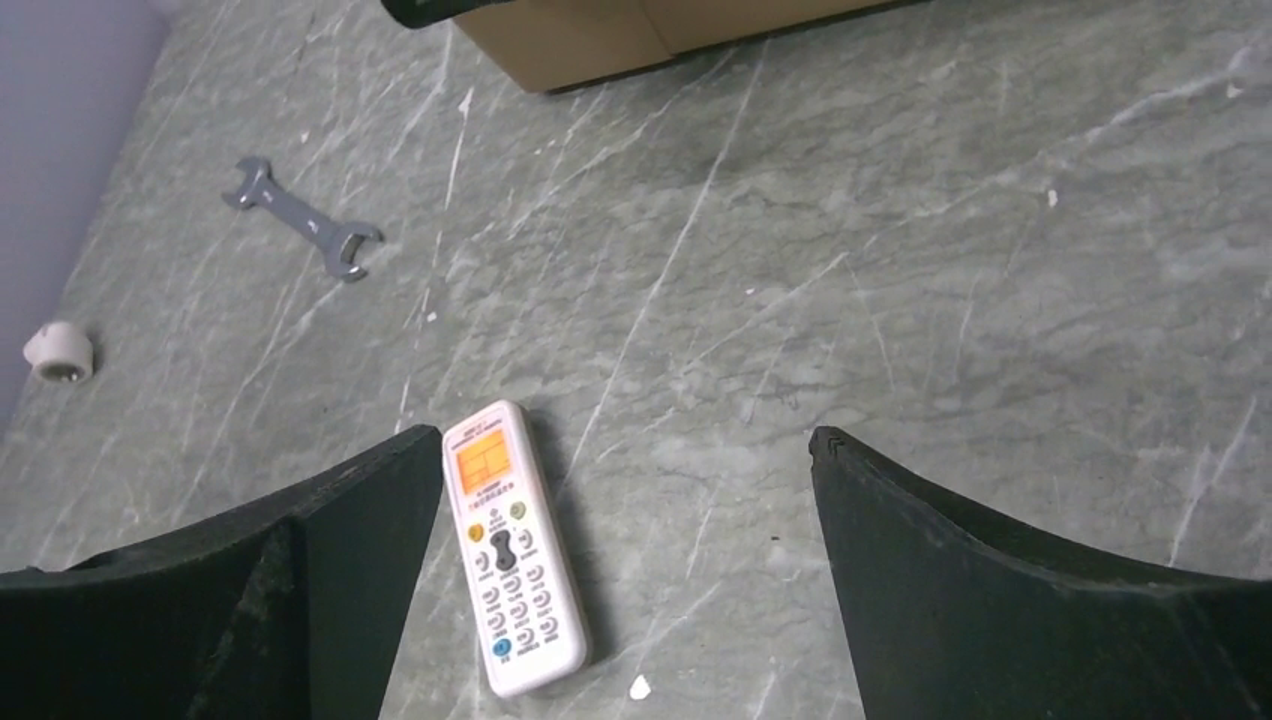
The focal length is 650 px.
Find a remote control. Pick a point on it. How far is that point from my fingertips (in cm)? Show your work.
Where the fingertips would meet: at (622, 439), depth ≈ 14.9 cm
Remote control: at (531, 630), depth ≈ 27.8 cm
Forward = object depth − fingertip depth = 27.8 − 14.9 = 12.9 cm
Right of the fingertips ≈ -4.4 cm
Down from the fingertips ≈ 9.9 cm
Straight-line distance = √(forward² + right² + down²) = √(12.9² + (-4.4)² + 9.9²) = 16.8 cm
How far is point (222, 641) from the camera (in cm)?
7.4
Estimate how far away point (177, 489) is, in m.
0.459
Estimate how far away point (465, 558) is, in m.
0.305
